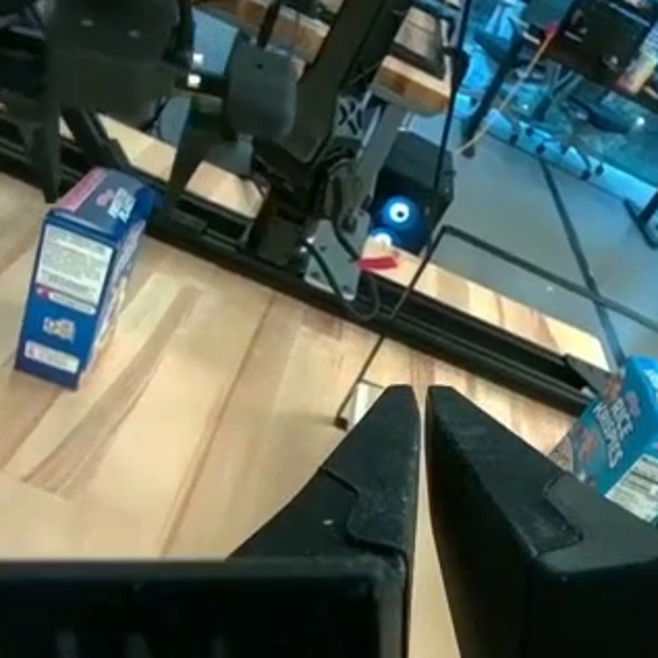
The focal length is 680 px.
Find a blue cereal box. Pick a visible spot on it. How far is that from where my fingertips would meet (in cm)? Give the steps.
Where the fingertips would meet: pixel (436, 422), depth ~ 10.9 cm
Blue cereal box: pixel (94, 225), depth ~ 37.9 cm
Forward = object depth - fingertip depth = 37.9 - 10.9 = 27.0 cm
Right of the fingertips ~ -16.6 cm
Down from the fingertips ~ -6.5 cm
Distance = sqrt(forward**2 + right**2 + down**2) = sqrt(27.0**2 + (-16.6)**2 + (-6.5)**2) = 32.4 cm
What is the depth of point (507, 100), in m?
4.244
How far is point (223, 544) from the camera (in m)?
0.394
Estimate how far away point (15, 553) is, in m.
0.339
